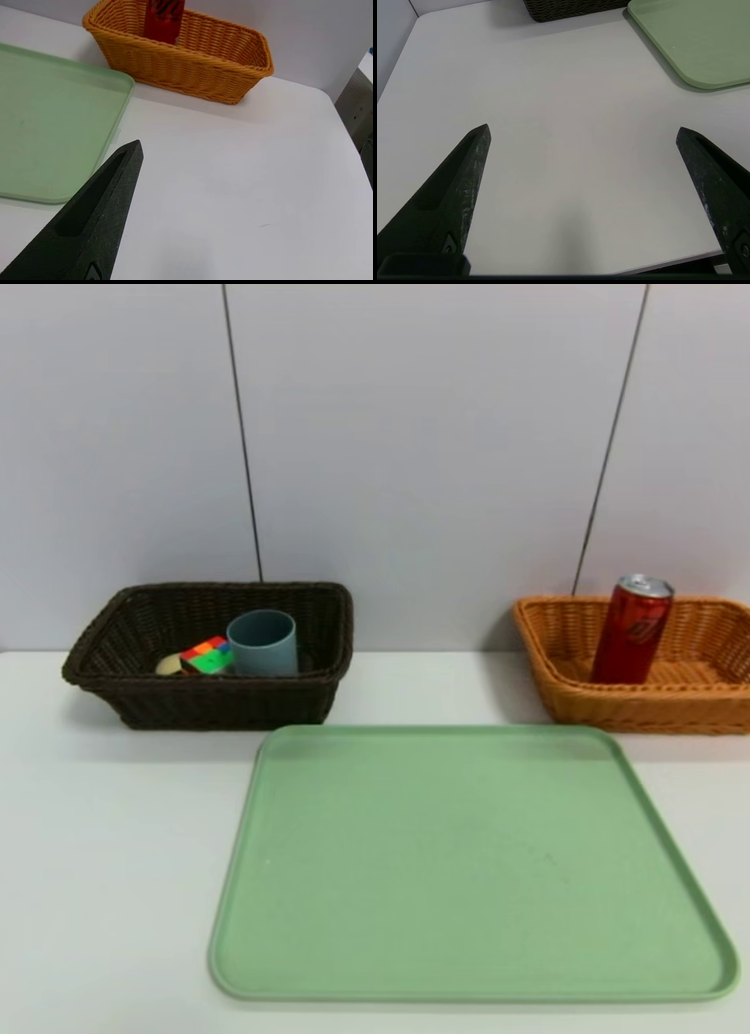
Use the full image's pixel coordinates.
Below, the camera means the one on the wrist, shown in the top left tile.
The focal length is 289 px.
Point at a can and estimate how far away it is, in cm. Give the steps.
Position in the image: (162, 20)
Edges: (145, 16), (181, 22)
Size in the image = sqrt((181 - 145)^2 + (22 - 16)^2) = 36 px
Actual size ≈ 5.5 cm
Depth = focal length * actual size / size in the image = 289 * 5.5 / 36 = 44.2 cm
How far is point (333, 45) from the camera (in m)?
0.609
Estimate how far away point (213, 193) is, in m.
0.353
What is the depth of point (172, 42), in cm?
46.2
